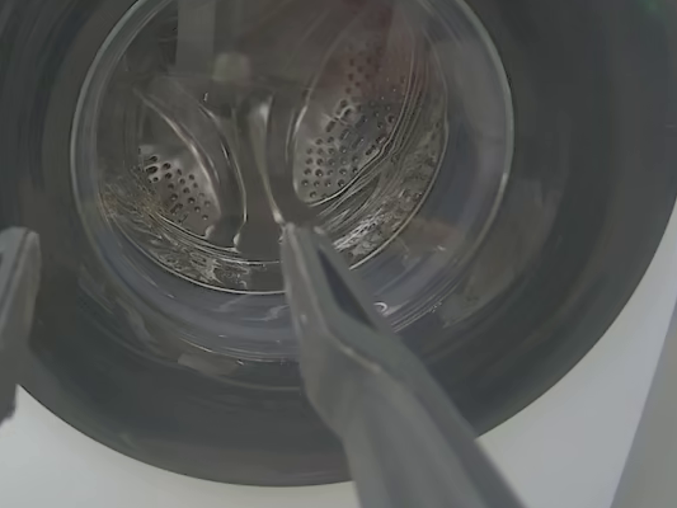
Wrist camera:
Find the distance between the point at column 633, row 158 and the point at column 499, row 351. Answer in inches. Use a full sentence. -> The actual distance between the point at column 633, row 158 and the point at column 499, row 351 is close to 6.2 inches.
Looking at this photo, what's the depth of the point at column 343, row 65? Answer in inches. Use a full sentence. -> The camera is separated from the point at column 343, row 65 by 17.7 inches.
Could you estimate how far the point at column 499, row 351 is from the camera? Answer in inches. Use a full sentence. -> In camera coordinates, the point at column 499, row 351 has a depth of 19.5 inches.
